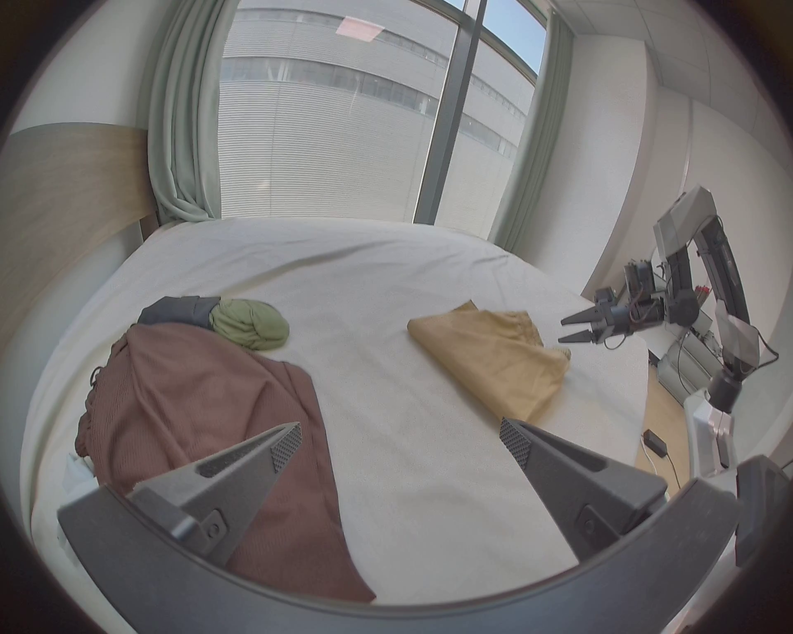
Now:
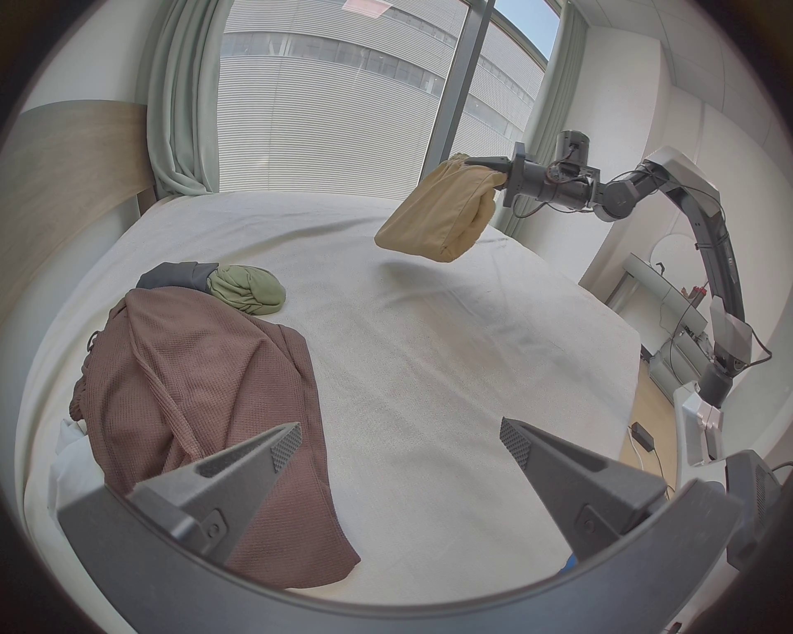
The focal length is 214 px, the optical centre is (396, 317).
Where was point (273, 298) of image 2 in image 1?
[276, 333]
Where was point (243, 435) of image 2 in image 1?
hidden
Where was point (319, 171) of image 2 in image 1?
[319, 195]
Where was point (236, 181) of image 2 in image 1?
[238, 206]
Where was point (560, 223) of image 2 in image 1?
[560, 233]
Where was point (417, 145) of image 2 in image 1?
[414, 165]
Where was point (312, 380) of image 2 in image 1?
[319, 419]
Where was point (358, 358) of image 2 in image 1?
[365, 393]
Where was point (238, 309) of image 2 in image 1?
[242, 346]
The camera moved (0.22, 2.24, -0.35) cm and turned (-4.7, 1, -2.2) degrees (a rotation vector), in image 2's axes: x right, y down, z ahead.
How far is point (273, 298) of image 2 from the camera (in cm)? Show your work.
Match in image 1: (276, 333)
Lens distortion: too large to triangulate
Depth ≈ 30.2 cm
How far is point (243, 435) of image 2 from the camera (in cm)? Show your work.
Match in image 1: hidden, so can't triangulate
Depth ≈ 15.0 cm
